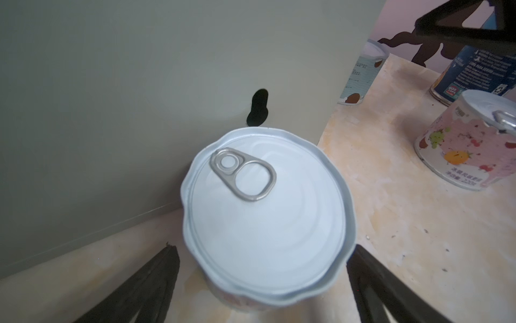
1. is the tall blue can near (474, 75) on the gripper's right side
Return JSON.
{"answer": true}
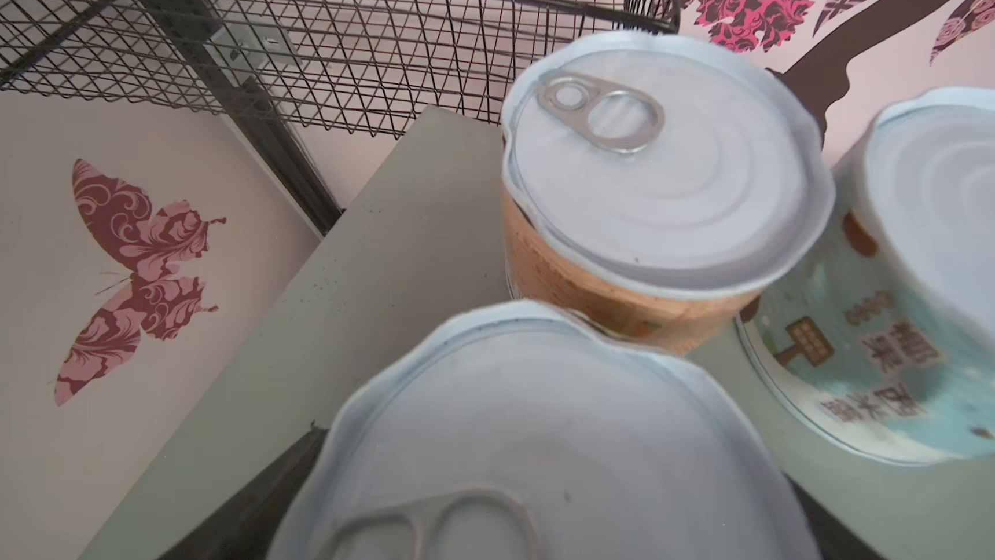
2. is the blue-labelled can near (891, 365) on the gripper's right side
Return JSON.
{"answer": true}
